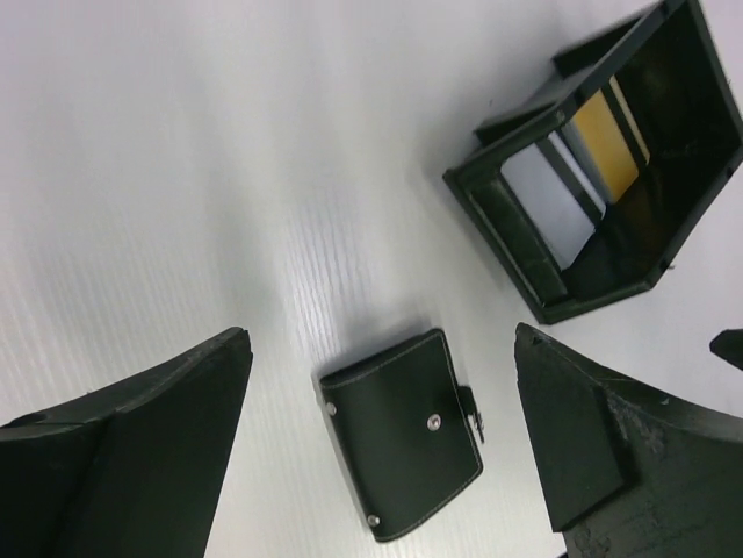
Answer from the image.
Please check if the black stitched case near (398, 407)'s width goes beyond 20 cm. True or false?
false
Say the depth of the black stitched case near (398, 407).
roughly 25.7 cm
